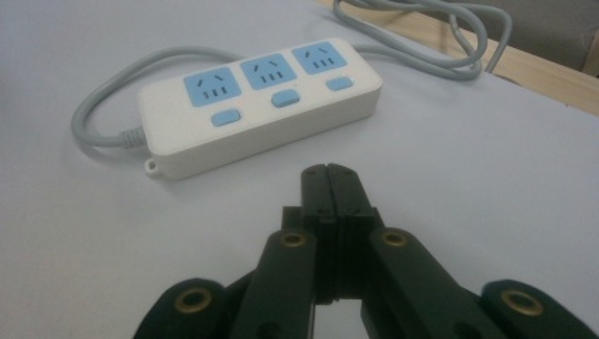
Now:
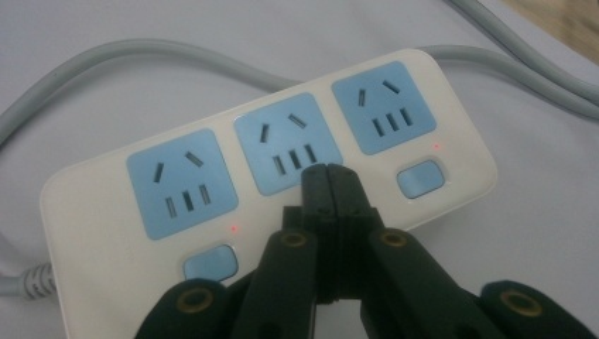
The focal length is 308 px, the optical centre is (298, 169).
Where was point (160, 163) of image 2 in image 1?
[200, 79]
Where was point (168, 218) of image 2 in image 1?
[204, 99]
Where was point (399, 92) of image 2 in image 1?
[327, 52]
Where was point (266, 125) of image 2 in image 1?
[257, 65]
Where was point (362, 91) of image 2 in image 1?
[307, 52]
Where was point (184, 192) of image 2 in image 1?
[212, 89]
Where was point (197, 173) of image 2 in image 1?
[219, 82]
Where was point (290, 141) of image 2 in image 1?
[269, 71]
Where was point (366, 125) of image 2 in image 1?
[309, 64]
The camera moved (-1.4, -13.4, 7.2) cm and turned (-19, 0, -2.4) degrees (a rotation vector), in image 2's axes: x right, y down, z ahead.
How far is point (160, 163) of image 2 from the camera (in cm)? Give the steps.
Match in image 1: (200, 79)
Lens distortion: small
Without the rotation = (200, 79) rotated by (19, 0, 2.4) degrees = (189, -54)
Shift in y = -54 − 163 = -217 px
Pixels from centre = -54 − 169 = -223 px
Depth = (focal length × move down − pixels from centre × move ahead) ÷ shift = (308 × (-13.4) − (-223) × 7.2) ÷ (-217) = (-4127.2 − (-1605.6)) ÷ (-217) = -2521.6 ÷ (-217) = 11.6 cm
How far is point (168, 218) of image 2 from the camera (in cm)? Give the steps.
Match in image 1: (204, 99)
Lens distortion: small
Without the rotation = (204, 99) rotated by (19, 0, 2.4) degrees = (196, -27)
Shift in y = -27 − 218 = -245 px
Pixels from centre = -27 − 169 = -196 px
Depth = (focal length × move down − pixels from centre × move ahead) ÷ shift = (308 × (-13.4) − (-196) × 7.2) ÷ (-245) = (-4127.2 − (-1411.2)) ÷ (-245) = -2716 ÷ (-245) = 11.1 cm
